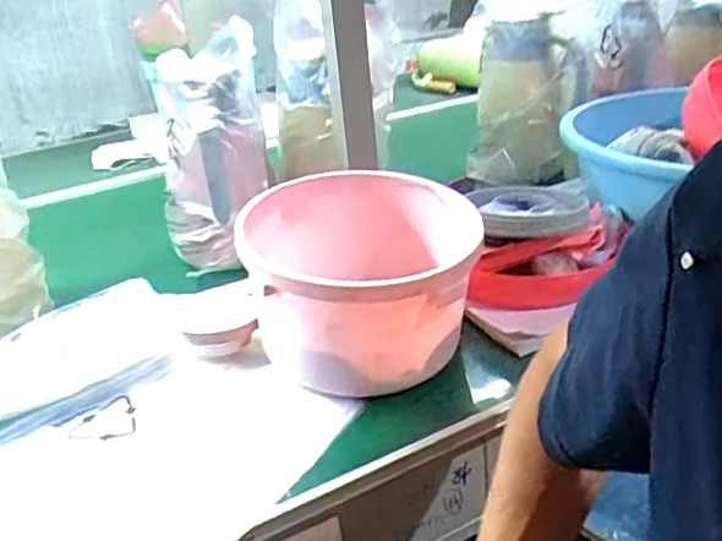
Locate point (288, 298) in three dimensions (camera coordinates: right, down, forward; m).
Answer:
(-0.059, 0.022, 0.570)

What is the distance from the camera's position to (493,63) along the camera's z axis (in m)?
1.06

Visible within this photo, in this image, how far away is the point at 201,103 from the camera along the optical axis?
771mm

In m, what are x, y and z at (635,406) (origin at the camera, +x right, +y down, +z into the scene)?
(0.122, 0.061, 0.310)

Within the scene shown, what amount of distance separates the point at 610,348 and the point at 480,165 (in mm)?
766

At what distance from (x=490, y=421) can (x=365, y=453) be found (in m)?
0.11

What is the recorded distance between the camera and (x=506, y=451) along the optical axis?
0.46 m

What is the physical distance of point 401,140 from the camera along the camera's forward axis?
130.0 cm

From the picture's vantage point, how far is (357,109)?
81.5 cm

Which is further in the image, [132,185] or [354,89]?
[132,185]

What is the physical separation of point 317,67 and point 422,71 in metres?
0.86

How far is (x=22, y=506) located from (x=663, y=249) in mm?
623

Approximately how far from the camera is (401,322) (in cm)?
57.7

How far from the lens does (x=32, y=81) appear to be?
194.2 centimetres

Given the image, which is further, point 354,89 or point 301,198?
point 354,89

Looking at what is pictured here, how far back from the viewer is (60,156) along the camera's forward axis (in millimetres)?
1411

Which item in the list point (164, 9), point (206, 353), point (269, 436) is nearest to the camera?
point (206, 353)

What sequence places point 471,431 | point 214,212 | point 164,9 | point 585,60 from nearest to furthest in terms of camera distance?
point 471,431 → point 214,212 → point 585,60 → point 164,9

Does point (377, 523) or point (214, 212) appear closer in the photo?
point (377, 523)

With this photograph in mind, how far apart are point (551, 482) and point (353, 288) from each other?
0.20m

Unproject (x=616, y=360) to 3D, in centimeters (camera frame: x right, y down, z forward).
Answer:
(12.0, 4.2, 32.9)

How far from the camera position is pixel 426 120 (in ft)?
4.49

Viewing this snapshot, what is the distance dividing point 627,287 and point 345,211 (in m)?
0.41
